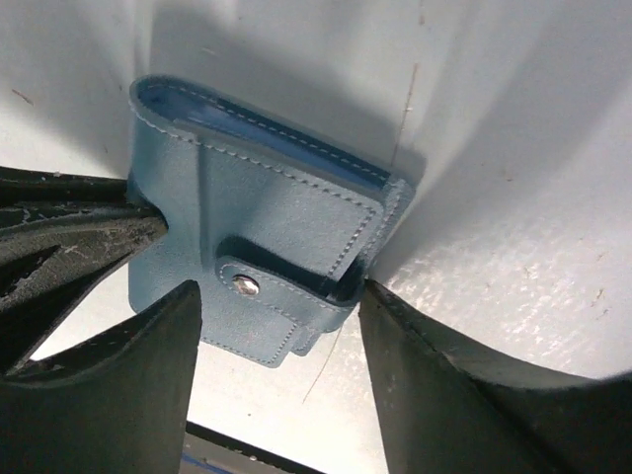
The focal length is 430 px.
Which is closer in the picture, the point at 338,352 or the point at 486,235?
the point at 486,235

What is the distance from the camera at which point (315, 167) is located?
4.28 inches

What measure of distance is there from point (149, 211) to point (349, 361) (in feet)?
0.357

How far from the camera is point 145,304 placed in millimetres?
162

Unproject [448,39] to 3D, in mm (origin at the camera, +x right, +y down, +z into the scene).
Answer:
(28, -41, 91)

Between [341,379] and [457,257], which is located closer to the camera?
[457,257]

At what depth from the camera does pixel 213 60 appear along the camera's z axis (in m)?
0.107

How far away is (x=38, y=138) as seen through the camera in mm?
141

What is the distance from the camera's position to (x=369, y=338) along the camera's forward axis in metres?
0.137

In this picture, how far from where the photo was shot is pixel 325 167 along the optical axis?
0.111 metres

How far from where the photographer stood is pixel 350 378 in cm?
19.8

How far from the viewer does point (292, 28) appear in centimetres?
9.7

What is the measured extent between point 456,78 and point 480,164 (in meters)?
0.023

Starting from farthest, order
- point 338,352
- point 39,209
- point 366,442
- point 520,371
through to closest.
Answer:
point 366,442, point 338,352, point 39,209, point 520,371

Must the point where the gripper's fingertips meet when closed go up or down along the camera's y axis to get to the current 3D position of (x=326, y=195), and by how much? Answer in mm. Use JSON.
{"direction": "up", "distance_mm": 28}

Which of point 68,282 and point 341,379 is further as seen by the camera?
point 341,379

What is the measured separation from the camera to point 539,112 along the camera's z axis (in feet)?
0.318

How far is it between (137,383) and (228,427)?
9.07 inches

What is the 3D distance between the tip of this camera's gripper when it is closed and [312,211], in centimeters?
4.6

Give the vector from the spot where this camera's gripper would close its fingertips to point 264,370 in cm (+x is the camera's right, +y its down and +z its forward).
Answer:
(-1.4, 5.0, 6.5)

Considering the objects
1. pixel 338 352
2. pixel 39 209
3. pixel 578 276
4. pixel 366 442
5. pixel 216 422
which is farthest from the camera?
pixel 216 422

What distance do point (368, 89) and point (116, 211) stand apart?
7.8cm

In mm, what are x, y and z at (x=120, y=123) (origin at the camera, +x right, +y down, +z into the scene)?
(-61, -35, 128)

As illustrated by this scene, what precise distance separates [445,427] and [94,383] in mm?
59

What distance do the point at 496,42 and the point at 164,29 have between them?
7.7cm

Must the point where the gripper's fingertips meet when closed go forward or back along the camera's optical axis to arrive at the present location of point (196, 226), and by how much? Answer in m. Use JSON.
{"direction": "back", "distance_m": 0.024}

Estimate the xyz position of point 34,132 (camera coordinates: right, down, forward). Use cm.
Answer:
(-9.9, -3.6, 14.0)
